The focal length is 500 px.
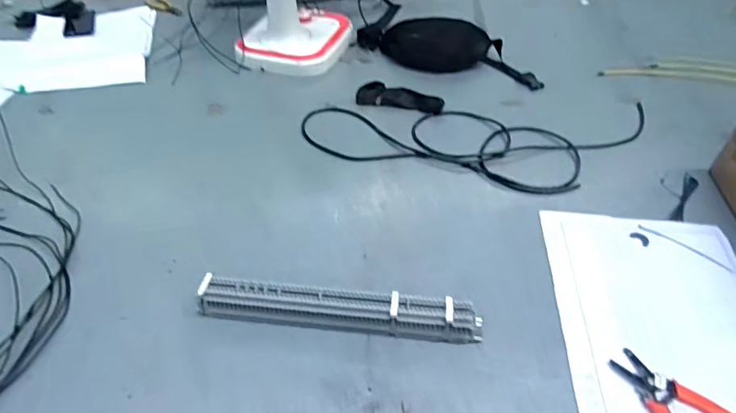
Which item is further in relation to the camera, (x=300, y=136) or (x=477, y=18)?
(x=477, y=18)

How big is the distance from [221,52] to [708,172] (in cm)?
113.1

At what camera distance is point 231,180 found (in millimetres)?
954

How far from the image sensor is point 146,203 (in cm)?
89.6

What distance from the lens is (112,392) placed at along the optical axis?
0.622 metres

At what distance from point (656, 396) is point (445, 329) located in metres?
0.274

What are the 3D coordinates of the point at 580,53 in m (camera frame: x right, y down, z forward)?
(0.599, -0.431, 1.421)

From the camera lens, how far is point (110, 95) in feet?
3.855

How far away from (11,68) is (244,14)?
1.913 feet

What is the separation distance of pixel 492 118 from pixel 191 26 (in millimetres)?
816

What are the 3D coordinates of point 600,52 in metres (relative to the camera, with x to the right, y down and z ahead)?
(0.650, -0.430, 1.412)

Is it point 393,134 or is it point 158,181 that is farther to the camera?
point 393,134

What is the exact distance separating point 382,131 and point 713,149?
2.246 feet

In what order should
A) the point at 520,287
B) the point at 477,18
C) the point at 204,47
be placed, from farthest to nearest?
1. the point at 477,18
2. the point at 204,47
3. the point at 520,287

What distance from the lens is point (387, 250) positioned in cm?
81.5

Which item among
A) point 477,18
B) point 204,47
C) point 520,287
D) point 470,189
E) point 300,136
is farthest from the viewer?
point 477,18

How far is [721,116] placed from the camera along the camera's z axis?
116.7cm

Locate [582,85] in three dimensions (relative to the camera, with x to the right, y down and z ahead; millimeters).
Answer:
(543, -308, 1277)

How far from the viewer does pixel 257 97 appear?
45.71 inches

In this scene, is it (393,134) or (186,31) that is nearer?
(393,134)

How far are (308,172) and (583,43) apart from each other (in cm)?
101.1

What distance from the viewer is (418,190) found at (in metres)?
0.928

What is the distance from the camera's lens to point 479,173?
0.975 meters
